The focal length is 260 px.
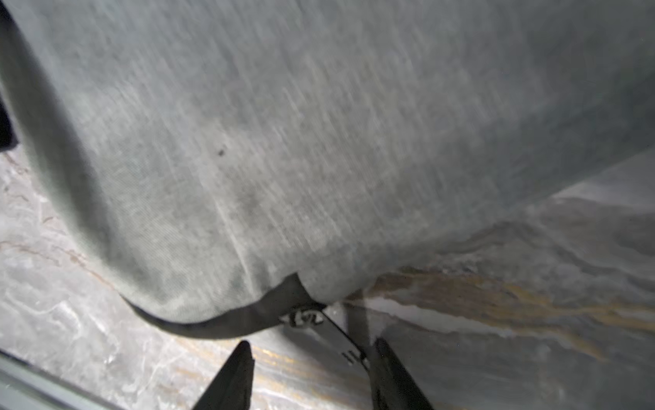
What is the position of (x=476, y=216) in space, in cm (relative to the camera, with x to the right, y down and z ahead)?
(4.6, 0.4, 8.2)

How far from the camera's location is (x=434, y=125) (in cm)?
7.4

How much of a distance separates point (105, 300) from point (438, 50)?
184 millimetres

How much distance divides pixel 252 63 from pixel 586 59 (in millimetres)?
85

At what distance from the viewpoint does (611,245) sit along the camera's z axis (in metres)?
0.076

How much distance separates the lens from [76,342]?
0.478 ft

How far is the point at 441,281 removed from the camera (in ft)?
0.294

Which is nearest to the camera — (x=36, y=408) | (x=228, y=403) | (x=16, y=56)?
(x=228, y=403)

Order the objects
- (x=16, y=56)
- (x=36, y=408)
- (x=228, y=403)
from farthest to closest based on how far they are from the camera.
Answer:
(x=36, y=408), (x=16, y=56), (x=228, y=403)

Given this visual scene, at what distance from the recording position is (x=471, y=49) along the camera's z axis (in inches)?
2.72

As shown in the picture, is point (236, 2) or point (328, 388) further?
point (328, 388)

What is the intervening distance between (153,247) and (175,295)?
22 millimetres

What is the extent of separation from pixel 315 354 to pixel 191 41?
0.111m

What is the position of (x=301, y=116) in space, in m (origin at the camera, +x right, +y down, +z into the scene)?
(-0.008, -0.024, 0.075)

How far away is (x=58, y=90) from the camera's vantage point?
0.293 ft

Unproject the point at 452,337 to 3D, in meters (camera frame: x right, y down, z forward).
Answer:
(0.043, 0.043, 0.091)

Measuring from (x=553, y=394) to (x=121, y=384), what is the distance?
20.0 centimetres

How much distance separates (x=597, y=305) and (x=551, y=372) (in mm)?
24

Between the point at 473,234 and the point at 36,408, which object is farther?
the point at 36,408

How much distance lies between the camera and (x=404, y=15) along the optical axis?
0.069m

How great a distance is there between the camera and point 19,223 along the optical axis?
14.7 centimetres

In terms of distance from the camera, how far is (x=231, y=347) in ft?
0.374

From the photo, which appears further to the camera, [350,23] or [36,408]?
[36,408]
